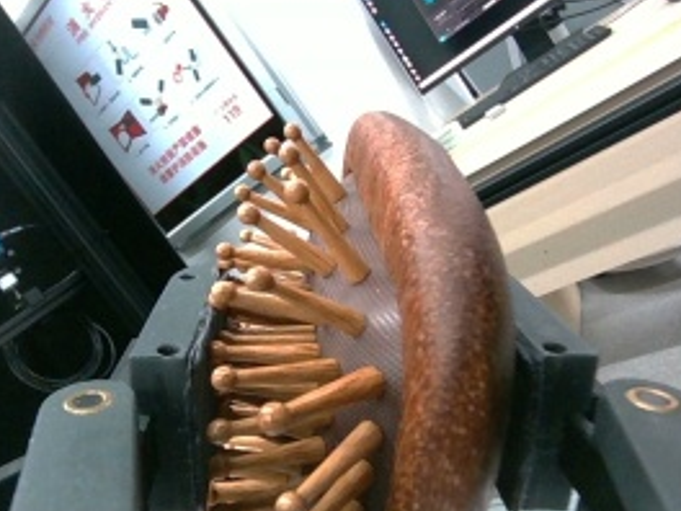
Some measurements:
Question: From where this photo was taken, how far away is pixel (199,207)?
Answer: 154.1 cm.

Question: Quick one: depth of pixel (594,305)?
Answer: 180.2 cm.

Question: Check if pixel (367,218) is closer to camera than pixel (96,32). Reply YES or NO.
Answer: YES.

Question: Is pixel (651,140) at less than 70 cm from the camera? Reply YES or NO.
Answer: NO.

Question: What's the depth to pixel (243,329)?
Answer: 9.4 cm.

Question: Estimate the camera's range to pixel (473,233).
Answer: 7.5 cm.

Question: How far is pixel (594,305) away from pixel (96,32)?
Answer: 162.8 cm.

